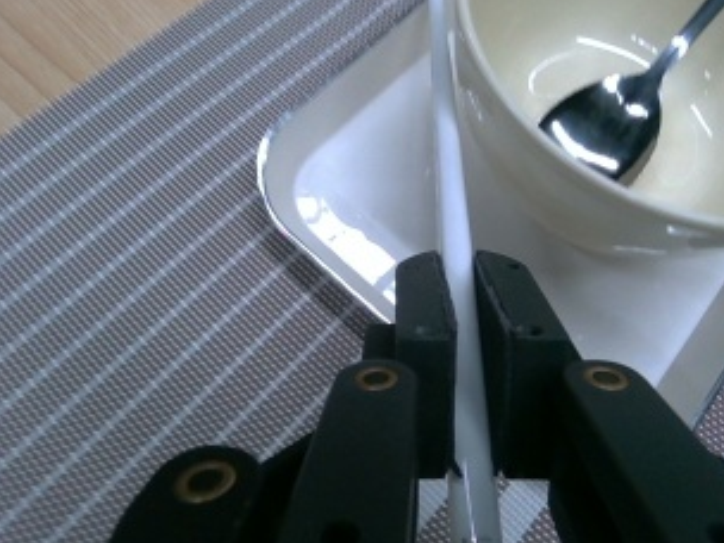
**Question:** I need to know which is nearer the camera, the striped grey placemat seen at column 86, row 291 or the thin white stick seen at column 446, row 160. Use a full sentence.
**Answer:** In this photo, of the striped grey placemat seen at column 86, row 291 and the thin white stick seen at column 446, row 160, the one closer to the camera is the thin white stick.

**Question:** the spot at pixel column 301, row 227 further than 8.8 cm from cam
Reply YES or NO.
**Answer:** YES

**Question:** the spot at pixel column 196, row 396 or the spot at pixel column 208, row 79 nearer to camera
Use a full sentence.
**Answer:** Checking the spot at pixel column 196, row 396 against the spot at pixel column 208, row 79, the one with less depth is the spot at pixel column 196, row 396.

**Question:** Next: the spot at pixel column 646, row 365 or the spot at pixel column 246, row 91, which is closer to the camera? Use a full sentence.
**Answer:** For the spot at pixel column 646, row 365 versus the spot at pixel column 246, row 91, closer to the camera is the spot at pixel column 646, row 365.

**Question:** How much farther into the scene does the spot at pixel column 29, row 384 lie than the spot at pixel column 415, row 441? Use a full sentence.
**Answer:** The spot at pixel column 29, row 384 sits deeper in the scene than the spot at pixel column 415, row 441, by 9.9 cm.

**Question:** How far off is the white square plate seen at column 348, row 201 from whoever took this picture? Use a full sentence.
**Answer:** The estimated depth of the white square plate seen at column 348, row 201 from the camera is 17.4 cm.

